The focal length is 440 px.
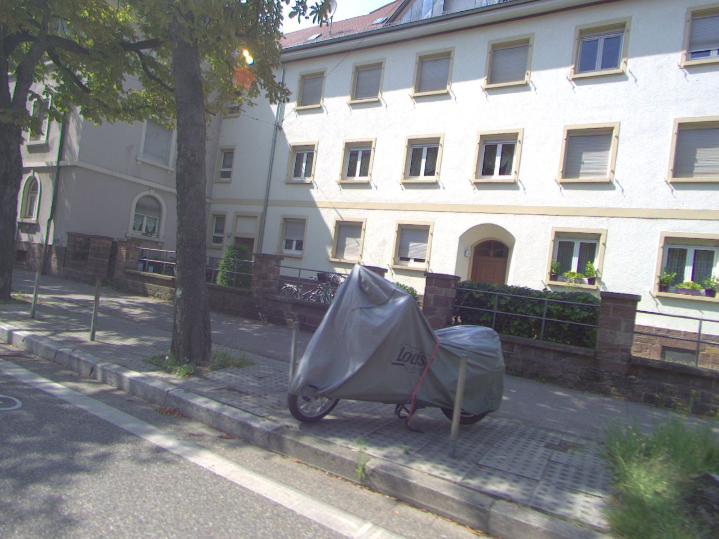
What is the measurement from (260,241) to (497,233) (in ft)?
33.0

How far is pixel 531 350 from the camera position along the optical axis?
7662 millimetres

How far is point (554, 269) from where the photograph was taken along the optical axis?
13.2m

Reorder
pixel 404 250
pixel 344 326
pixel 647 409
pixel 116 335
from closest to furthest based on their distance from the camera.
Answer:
pixel 344 326
pixel 647 409
pixel 116 335
pixel 404 250

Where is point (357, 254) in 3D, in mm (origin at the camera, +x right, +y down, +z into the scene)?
(-83, -550, 16990)

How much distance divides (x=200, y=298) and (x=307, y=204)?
41.6 ft

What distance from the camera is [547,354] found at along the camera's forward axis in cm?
755

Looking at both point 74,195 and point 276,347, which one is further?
point 74,195

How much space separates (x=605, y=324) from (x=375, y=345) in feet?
16.2

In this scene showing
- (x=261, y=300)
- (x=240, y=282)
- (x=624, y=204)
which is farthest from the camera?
(x=240, y=282)

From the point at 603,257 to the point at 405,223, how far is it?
6391mm

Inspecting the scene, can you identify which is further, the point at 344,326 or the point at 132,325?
the point at 132,325

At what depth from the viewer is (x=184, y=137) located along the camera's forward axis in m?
6.04

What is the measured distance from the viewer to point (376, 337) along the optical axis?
4.06m

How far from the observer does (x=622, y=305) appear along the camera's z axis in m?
7.05

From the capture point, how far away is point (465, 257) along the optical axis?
49.0ft

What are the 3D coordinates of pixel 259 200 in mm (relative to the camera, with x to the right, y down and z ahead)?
(-4376, -2917, 19603)

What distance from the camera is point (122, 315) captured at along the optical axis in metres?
9.39

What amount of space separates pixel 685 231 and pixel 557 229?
3.14 m

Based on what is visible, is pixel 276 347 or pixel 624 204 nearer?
pixel 276 347

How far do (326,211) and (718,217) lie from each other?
12299mm

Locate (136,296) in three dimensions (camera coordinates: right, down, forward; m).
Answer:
(-6.68, 0.79, 13.37)

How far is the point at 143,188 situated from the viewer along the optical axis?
1834cm
